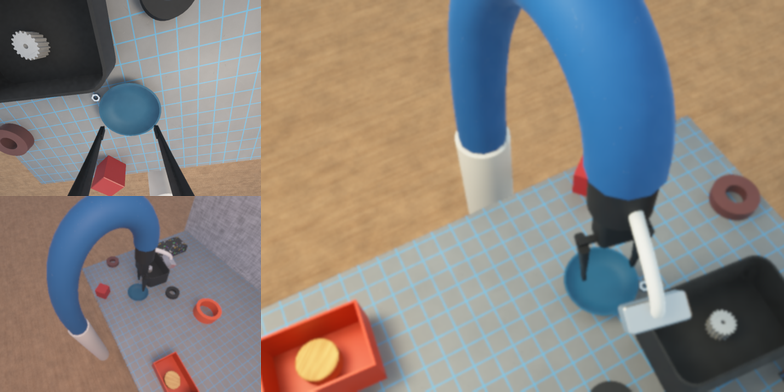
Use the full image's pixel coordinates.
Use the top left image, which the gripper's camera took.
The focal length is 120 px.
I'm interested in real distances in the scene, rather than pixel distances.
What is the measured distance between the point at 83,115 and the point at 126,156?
0.137 metres

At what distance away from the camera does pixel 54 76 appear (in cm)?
19.5

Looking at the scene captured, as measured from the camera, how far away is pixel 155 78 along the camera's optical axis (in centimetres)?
19.5

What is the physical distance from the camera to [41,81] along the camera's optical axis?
194mm

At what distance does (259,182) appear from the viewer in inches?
50.87

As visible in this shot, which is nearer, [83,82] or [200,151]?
[83,82]

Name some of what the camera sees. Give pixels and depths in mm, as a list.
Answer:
- nut (95, 99): 211 mm
- gear (30, 45): 154 mm
- cube (109, 176): 242 mm
- bin (66, 49): 176 mm
- bowl (130, 109): 218 mm

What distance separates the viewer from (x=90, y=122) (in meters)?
0.238

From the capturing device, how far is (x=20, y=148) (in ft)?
0.819

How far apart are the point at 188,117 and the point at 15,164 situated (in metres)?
1.788

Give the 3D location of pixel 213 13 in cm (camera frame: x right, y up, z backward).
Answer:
(10.5, 10.8, -15.5)

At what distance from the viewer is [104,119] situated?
213 mm

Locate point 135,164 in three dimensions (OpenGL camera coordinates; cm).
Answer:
(1.1, -16.0, -29.2)

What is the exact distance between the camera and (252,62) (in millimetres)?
180

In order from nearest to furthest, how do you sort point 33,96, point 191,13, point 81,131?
point 33,96, point 191,13, point 81,131

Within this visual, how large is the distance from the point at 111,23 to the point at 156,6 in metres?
0.060

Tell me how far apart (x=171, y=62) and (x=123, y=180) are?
0.820 ft

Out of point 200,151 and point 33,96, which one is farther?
point 200,151
